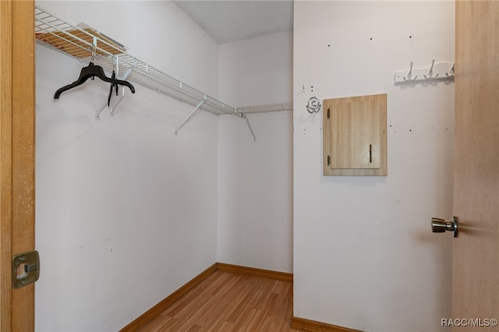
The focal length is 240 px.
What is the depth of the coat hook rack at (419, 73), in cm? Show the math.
Edge pixels: (394, 73), (454, 68)
Physical span ~ 37.4 cm
Span in pixels = sqrt((454 - 394)**2 + (73 - 68)**2) = 60 px
Depth = focal length * physical span / span in pixels = 240 * 37.4 / 60 = 149.6 cm
